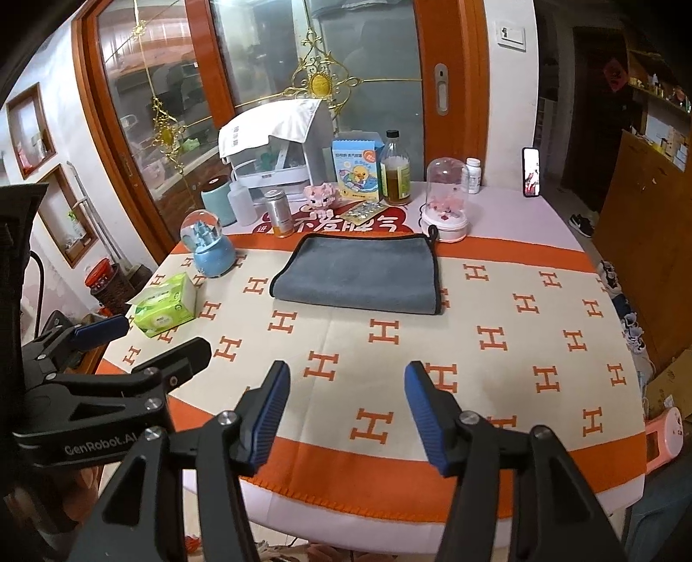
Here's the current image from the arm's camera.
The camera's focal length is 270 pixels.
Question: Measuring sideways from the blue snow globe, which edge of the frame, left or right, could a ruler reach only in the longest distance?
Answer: right

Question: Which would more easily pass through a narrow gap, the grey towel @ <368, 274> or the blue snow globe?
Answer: the blue snow globe

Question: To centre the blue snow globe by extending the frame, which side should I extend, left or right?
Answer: left

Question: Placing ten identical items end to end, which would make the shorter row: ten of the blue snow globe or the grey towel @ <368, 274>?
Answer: the blue snow globe

